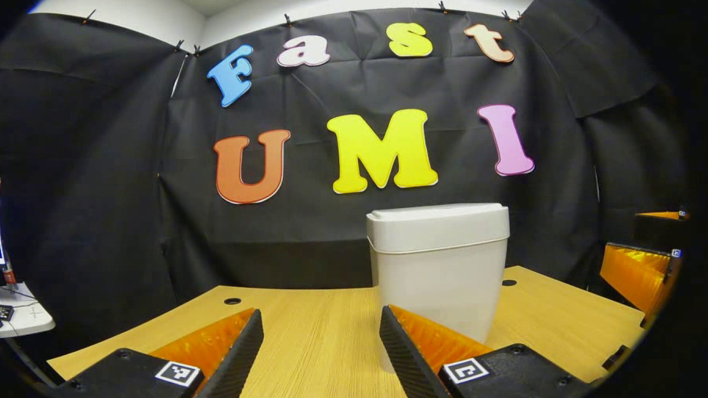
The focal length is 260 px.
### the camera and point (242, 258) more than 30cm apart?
yes

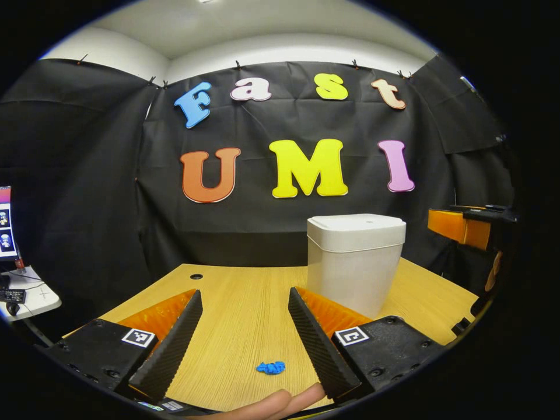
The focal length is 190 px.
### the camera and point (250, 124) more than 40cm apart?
yes

